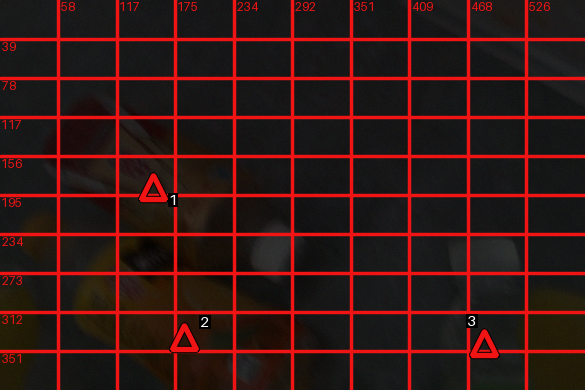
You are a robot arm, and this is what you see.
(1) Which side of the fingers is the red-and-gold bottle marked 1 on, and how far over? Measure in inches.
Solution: left: 2.8 in
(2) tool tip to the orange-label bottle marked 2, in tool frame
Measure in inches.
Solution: left: 1.8 in, then down: 4.9 in, then forward: 4.0 in
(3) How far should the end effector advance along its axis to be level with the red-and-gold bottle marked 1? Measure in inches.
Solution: 6.6 in
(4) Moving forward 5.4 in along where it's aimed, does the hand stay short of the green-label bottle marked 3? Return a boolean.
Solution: false
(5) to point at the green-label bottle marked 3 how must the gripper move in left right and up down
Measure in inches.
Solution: right: 3.6 in, then down: 4.1 in
